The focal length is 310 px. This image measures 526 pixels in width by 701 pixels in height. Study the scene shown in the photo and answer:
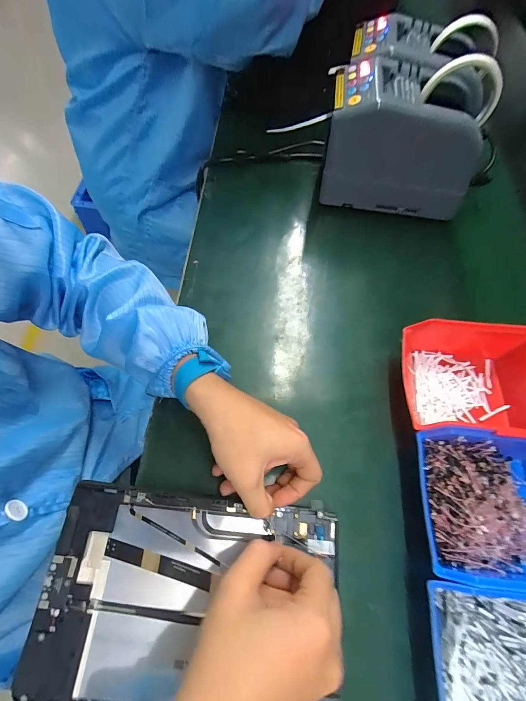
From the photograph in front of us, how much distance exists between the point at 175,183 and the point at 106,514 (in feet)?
2.022

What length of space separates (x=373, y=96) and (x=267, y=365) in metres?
0.322

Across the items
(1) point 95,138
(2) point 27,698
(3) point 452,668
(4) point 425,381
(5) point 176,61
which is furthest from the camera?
(1) point 95,138

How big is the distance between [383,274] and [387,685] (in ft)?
1.400

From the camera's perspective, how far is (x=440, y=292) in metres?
0.428

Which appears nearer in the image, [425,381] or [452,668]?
[452,668]

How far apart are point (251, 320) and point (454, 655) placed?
14.42 inches

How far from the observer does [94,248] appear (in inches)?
12.35

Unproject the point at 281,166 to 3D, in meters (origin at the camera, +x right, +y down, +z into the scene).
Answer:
(0.029, -0.295, 0.528)

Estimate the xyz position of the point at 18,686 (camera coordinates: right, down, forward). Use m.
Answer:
(-0.179, 0.246, 0.203)

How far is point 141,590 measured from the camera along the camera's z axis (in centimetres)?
47.0

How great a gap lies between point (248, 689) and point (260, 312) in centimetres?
34.1

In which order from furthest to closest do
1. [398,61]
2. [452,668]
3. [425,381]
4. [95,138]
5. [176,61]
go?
[95,138]
[176,61]
[398,61]
[425,381]
[452,668]

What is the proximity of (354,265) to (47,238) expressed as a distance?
36.0 cm

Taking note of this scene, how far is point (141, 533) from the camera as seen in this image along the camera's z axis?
26.0cm

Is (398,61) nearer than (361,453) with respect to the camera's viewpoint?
No

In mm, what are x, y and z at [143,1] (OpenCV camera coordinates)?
(-152, -435, 414)

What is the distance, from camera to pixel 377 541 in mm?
296

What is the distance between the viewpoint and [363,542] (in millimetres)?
296

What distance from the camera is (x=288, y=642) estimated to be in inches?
6.59

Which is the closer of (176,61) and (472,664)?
(472,664)

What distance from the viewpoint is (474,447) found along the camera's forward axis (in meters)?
0.299

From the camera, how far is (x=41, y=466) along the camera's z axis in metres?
0.295
